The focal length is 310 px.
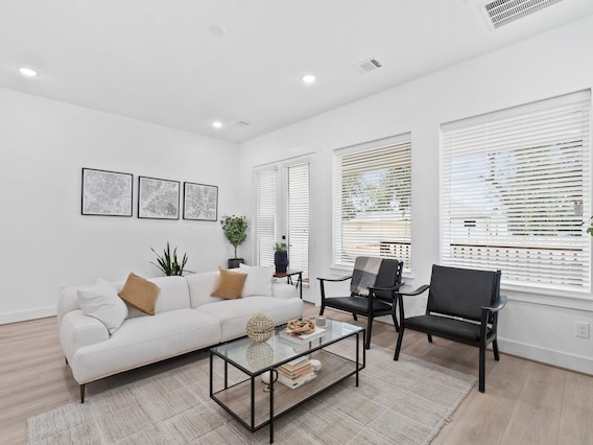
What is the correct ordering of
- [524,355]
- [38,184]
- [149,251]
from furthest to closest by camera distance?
[149,251], [38,184], [524,355]

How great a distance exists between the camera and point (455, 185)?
3.48 meters

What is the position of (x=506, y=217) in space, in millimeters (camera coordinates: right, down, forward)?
(2071, -47, 3128)

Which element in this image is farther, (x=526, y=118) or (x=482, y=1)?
(x=526, y=118)

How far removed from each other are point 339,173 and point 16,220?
4.37m

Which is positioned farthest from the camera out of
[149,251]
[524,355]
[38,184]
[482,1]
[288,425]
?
[149,251]

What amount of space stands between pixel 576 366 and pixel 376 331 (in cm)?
173

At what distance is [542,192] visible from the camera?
116 inches

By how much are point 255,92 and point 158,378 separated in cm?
340

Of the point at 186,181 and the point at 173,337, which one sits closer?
the point at 173,337

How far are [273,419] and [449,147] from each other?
3233 mm

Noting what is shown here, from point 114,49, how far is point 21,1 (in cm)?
73

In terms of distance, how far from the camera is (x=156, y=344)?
238cm

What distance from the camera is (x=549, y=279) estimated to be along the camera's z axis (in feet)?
9.56

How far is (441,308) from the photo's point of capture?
3076mm

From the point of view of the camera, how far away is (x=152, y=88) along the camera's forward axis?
3.81m

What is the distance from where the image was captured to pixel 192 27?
269 cm

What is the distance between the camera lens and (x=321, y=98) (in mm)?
4232

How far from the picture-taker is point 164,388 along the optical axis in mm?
2301

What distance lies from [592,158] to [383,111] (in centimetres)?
210

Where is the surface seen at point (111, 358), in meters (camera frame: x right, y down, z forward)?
(-1.33, 0.97, 2.14)

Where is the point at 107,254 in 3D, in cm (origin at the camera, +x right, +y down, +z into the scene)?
(-287, 48, 453)

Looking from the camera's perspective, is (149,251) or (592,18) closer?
(592,18)
